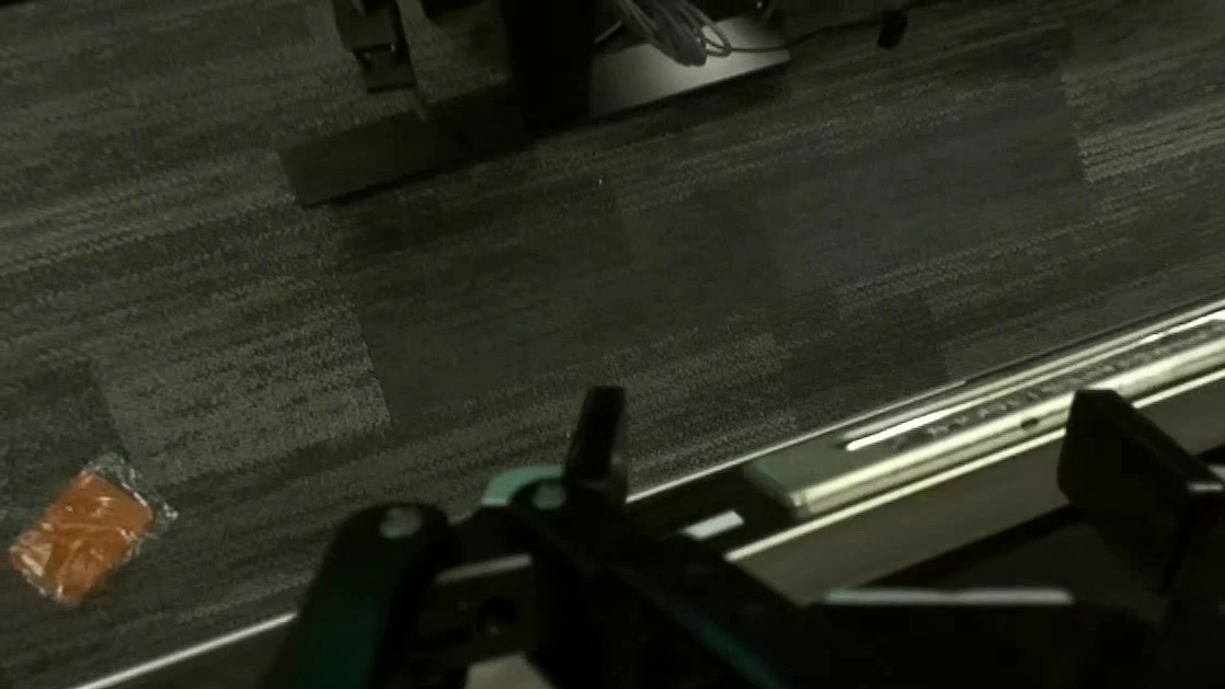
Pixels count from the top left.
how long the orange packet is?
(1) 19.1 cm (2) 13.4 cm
(1)
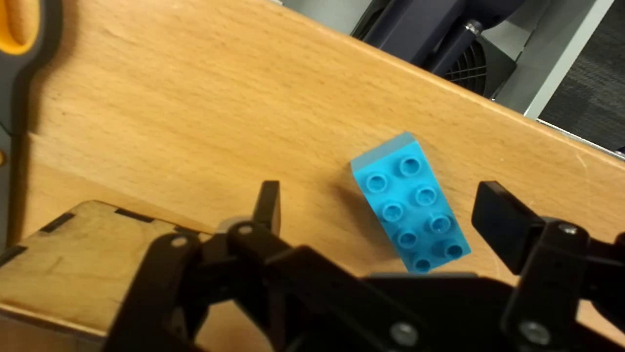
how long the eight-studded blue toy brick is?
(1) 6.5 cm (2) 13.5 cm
(1)
